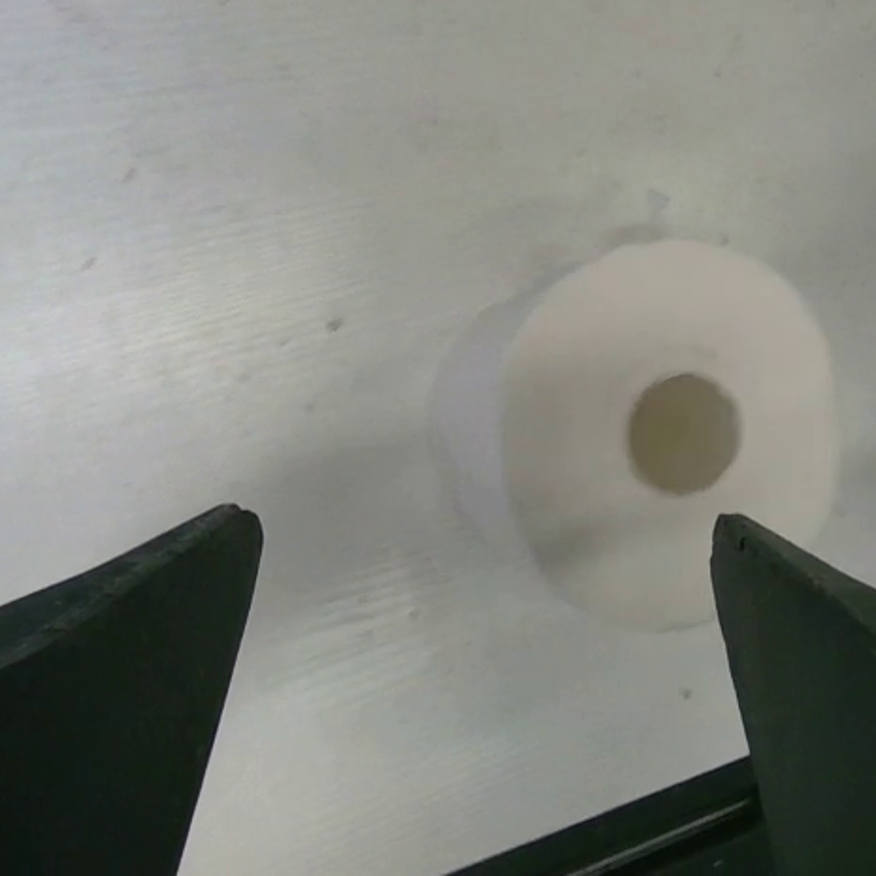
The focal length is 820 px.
Quick one: depth of the white paper towel roll seen at (637,385), in centimetres?
Roughly 22.7 centimeters.
I need to center on the white paper towel roll seen at (637,385). Shift left or right?
Right.
